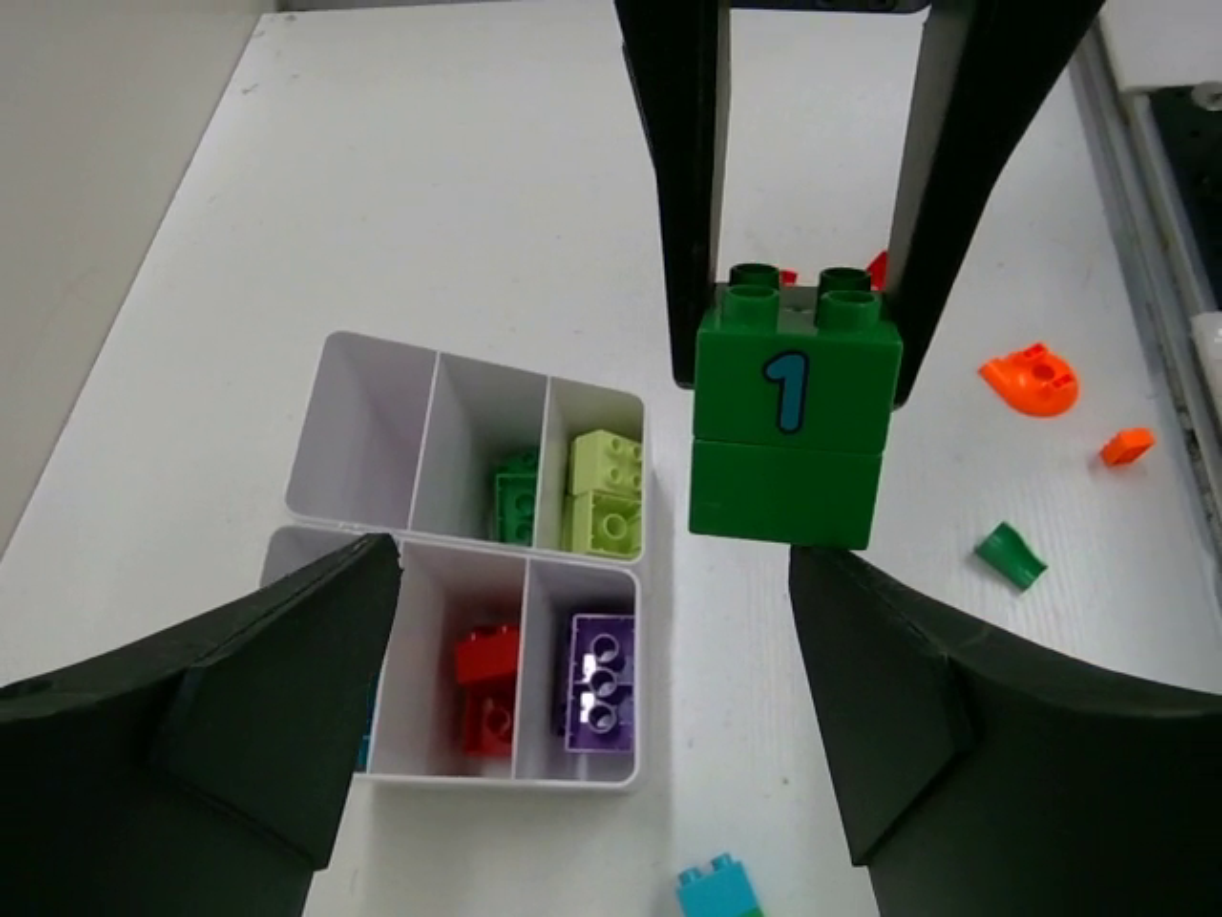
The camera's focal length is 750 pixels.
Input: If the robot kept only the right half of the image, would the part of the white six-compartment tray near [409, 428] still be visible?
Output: no
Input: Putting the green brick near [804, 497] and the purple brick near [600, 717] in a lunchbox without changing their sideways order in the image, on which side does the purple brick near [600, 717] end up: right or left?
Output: left
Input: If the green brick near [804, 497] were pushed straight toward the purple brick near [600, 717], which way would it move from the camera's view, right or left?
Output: left
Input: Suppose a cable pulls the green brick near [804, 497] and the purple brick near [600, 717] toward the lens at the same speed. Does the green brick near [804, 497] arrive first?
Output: yes
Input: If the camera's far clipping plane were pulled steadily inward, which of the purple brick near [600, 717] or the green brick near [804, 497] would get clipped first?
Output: the purple brick
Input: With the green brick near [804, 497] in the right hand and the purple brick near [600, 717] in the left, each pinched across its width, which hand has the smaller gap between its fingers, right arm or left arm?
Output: right arm
